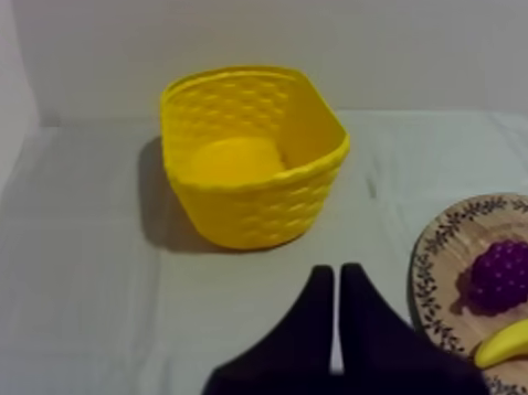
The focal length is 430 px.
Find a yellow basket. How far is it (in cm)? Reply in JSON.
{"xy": [226, 104], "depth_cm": 57.1}
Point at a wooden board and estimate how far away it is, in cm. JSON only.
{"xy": [492, 217], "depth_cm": 52.5}
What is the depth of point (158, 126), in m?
0.627
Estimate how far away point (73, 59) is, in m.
0.555
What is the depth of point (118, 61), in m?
0.577
